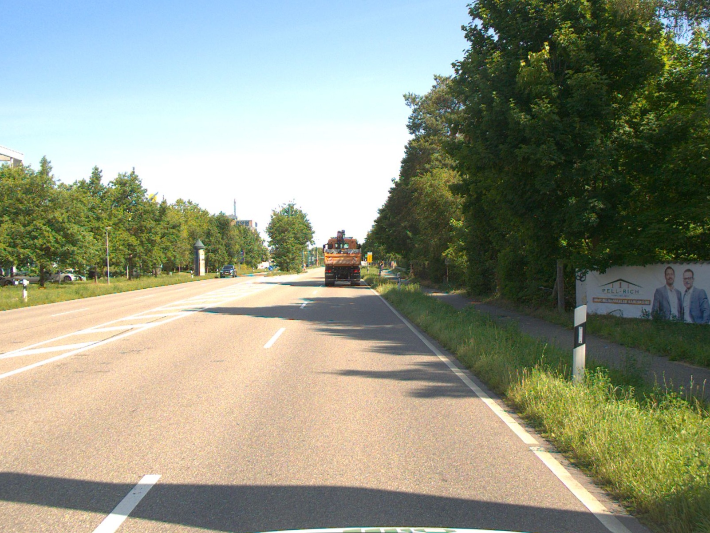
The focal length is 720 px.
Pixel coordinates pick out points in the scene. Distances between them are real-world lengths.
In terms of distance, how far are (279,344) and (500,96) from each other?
937 centimetres

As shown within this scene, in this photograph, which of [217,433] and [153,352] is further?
[153,352]

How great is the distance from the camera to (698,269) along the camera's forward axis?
17.8m

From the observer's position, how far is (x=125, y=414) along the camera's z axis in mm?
7322

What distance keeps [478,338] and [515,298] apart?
13.6 m

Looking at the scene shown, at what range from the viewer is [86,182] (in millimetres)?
73175

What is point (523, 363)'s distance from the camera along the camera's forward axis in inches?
341

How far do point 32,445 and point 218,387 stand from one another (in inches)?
114

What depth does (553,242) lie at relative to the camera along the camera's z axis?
72.0ft

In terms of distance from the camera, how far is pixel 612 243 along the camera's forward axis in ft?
61.9

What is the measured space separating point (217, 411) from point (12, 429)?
1.87 m

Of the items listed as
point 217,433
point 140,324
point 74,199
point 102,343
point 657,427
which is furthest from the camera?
point 74,199

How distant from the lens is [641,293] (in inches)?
754

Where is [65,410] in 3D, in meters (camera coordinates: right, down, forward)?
(-2.99, 1.42, 7.46)

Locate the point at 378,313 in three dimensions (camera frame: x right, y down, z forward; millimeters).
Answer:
(722, 1355, 21803)

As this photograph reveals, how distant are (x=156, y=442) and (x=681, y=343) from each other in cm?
975

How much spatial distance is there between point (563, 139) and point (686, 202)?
3836 mm

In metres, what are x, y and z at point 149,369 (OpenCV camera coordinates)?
(-2.95, 1.41, 10.30)

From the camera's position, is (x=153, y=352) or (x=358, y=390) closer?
(x=358, y=390)

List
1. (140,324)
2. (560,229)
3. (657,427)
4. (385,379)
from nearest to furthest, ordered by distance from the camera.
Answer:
(657,427) < (385,379) < (140,324) < (560,229)

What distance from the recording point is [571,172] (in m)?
17.7

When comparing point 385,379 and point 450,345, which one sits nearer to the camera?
point 385,379

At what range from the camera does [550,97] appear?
16.7 m
